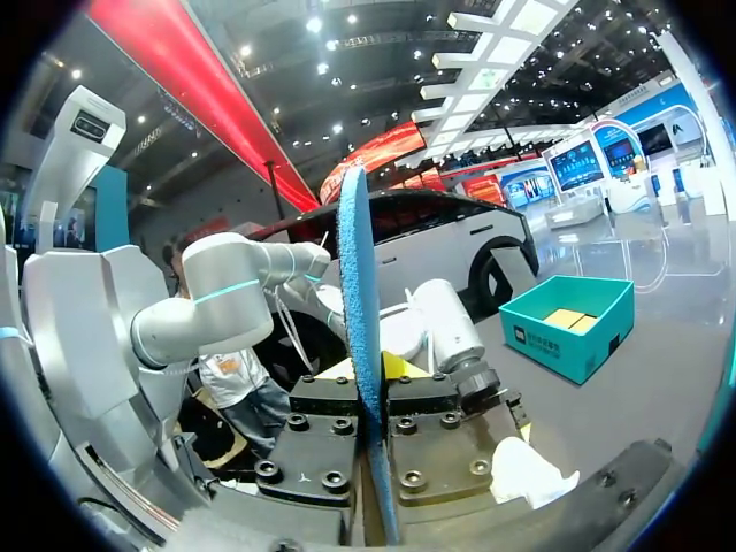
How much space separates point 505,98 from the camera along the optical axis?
235.82 inches

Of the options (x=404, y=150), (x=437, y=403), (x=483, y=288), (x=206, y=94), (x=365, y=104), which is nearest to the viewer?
(x=437, y=403)

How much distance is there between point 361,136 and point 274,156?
8.813 feet

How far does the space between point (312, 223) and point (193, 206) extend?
5.435m

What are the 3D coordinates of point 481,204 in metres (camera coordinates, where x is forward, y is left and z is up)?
(2.722, -1.360, 0.759)

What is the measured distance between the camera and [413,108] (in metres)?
6.258

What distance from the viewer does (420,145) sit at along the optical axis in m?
6.425

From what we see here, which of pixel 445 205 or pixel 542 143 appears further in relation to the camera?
pixel 542 143

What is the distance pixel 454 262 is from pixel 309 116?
5.439 meters

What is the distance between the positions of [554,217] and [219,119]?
876.9 centimetres

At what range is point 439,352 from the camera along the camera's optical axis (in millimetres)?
408

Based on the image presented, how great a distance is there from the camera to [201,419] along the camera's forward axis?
49.46 inches

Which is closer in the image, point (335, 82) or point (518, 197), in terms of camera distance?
point (335, 82)

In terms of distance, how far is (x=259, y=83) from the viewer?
155.25 inches

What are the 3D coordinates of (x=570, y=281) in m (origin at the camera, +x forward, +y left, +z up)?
(0.635, -0.695, -0.054)

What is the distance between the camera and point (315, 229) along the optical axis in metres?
2.778

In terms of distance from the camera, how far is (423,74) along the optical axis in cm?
503.6
